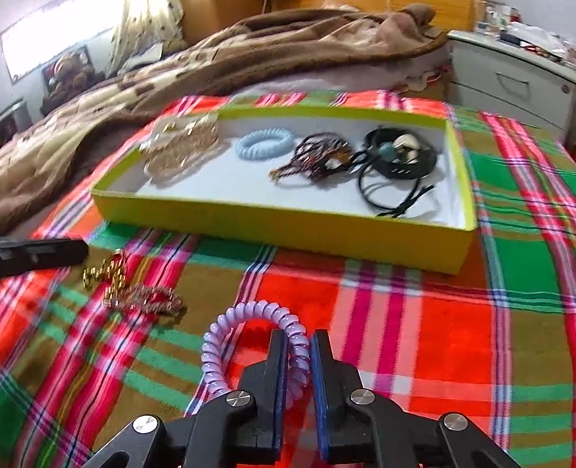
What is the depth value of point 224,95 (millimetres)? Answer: 543
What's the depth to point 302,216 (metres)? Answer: 0.154
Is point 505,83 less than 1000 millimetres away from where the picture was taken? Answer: yes
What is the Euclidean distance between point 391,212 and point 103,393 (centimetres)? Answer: 20.0
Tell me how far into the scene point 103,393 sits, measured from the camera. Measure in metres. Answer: 0.121
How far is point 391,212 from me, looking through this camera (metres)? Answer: 0.181
